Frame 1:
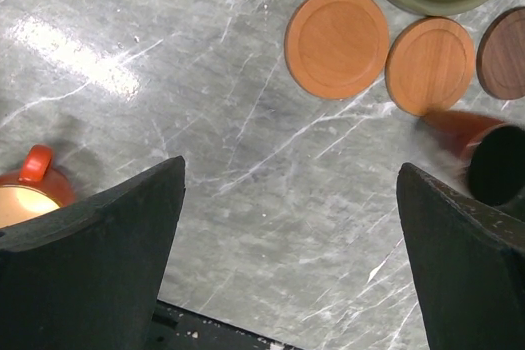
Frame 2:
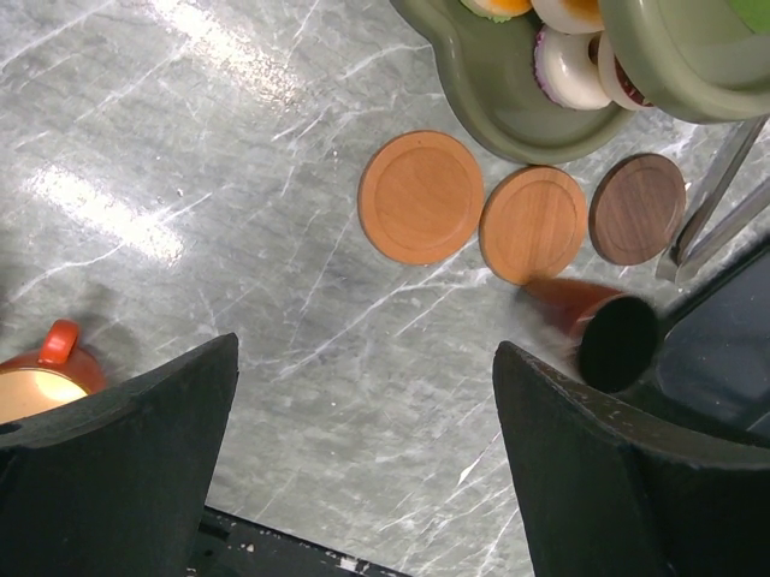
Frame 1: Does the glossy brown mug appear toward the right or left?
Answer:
right
